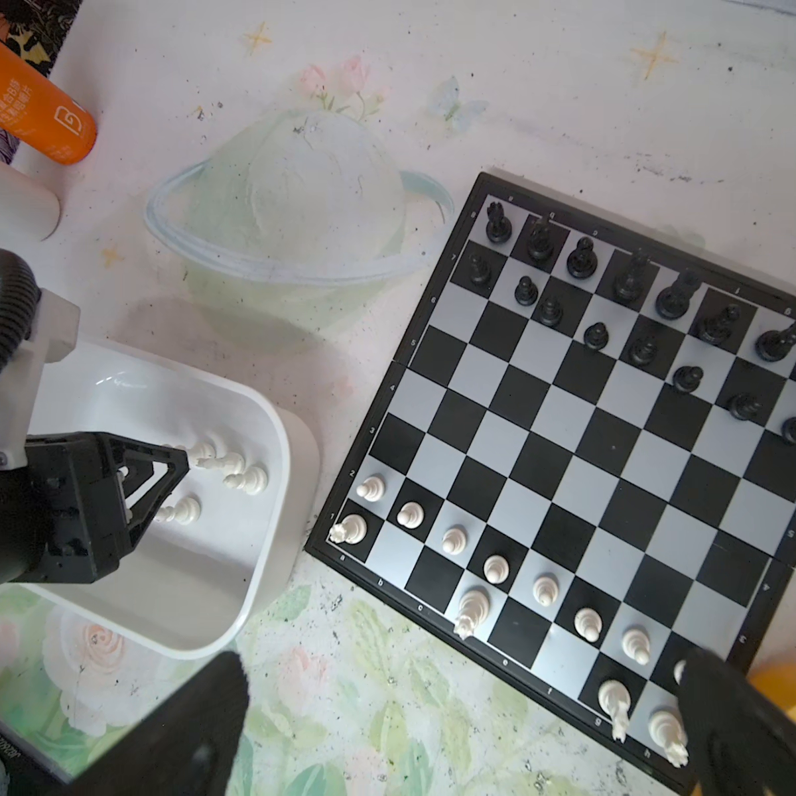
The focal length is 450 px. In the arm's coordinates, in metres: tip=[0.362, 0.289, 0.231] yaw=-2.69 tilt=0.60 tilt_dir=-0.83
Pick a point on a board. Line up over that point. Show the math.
Board: at (601, 476)
Spot straight below the gripper: (520, 536)
Gap right in the image: about 0.052 m
Gap up in the image: about 0.037 m
Image right, in the arm's axes = (cos(yaw), sin(yaw)) = (cos(-2.69), sin(-2.69)) = (-0.900, -0.436)
Image up, in the arm's axes = (-sin(yaw), cos(yaw)) = (0.436, -0.900)
Move = gap right * image right + gap up * image up = 0.052 * (-0.900, -0.436) + 0.037 * (0.436, -0.900) = (-0.031, -0.056) m
New position = tip + move = (0.362, 0.289) + (-0.031, -0.056) = (0.331, 0.233) m
Length of the move = sqrt((-0.031)^2 + (-0.056)^2) = 0.064 m
Lined up already (within 0.02 m)? 0.064 >= 0.02, so no
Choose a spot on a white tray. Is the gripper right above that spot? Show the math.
White tray: at (207, 570)
Spot straight below the gripper: (520, 536)
Gap right in the image: about -0.243 m
Gap up in the image: about -0.029 m
Image right, in the arm's axes = (cos(yaw), sin(yaw)) = (cos(-2.69), sin(-2.69)) = (-0.900, -0.436)
Image up, in the arm's axes = (-sin(yaw), cos(yaw)) = (0.436, -0.900)
Move = gap right * image right + gap up * image up = -0.243 * (-0.900, -0.436) + (-0.029) * (0.436, -0.900) = (0.206, 0.132) m
New position = tip + move = (0.362, 0.289) + (0.206, 0.132) = (0.568, 0.421) m
Length of the move = sqrt(0.206^2 + 0.132^2) = 0.245 m
Lined up (within 0.02 m)? 0.245 >= 0.02, so no
